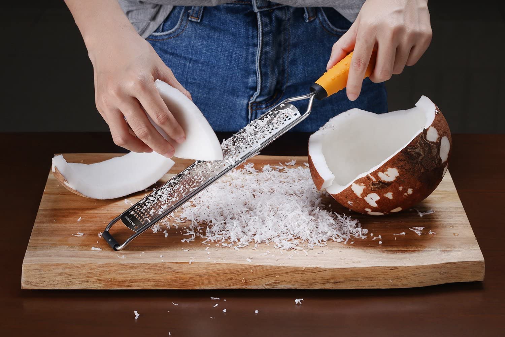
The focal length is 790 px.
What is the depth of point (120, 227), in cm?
65.3
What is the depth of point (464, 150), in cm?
78.2
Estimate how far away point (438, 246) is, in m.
0.63
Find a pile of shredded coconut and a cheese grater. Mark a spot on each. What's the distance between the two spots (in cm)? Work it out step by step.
Pile of shredded coconut: pixel (265, 211), depth ≈ 66.4 cm
Cheese grater: pixel (229, 162), depth ≈ 64.1 cm
Offset in the image plane ≈ 5.1 cm
Depth offset = 66.4 − 64.1 = 2.3 cm
Total distance = √(offset in the image plane² + depth offset²) = √(5.1² + 2.3²) = 5.6 cm
